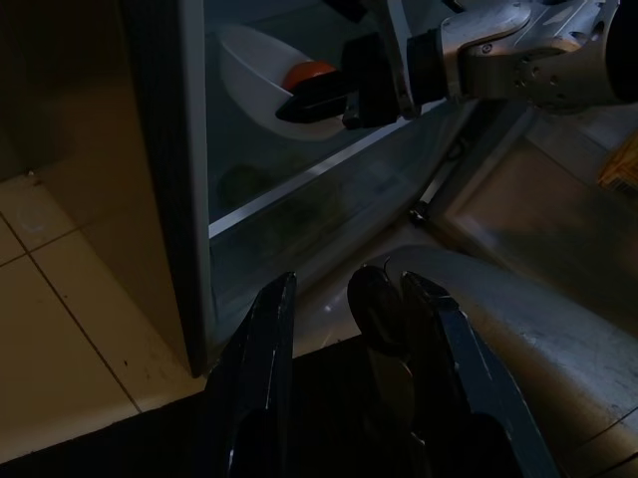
Operator: Pixel (525, 220) or pixel (101, 423): which one is farther away from the camera?
A. pixel (101, 423)
B. pixel (525, 220)
Robot: B
Operator: What's the camera depth reading for pixel (609, 18)?
A. 0.69 m
B. 0.21 m
C. 0.38 m
Robot: B
Operator: Compare the depth of pixel (228, 407) and pixel (427, 318). Which is farther?
A. pixel (228, 407)
B. pixel (427, 318)
Robot: B
